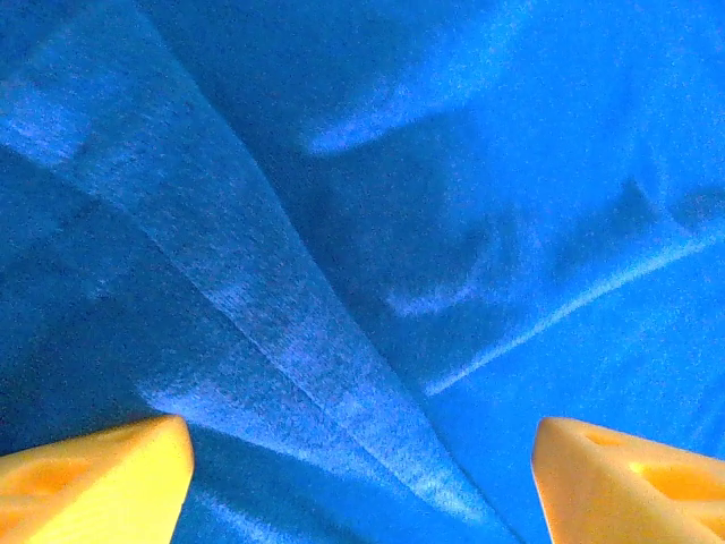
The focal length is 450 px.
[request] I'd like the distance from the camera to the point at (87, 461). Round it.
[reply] Maybe 7 cm.
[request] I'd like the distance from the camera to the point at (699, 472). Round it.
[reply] Maybe 7 cm.
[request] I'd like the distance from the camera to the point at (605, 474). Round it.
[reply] Maybe 7 cm.
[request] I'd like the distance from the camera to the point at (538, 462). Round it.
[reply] Maybe 9 cm.
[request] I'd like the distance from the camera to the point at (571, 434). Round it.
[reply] Maybe 8 cm.
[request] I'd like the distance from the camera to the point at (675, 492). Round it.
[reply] Maybe 7 cm.
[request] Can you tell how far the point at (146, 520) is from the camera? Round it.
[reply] Looks like 8 cm.
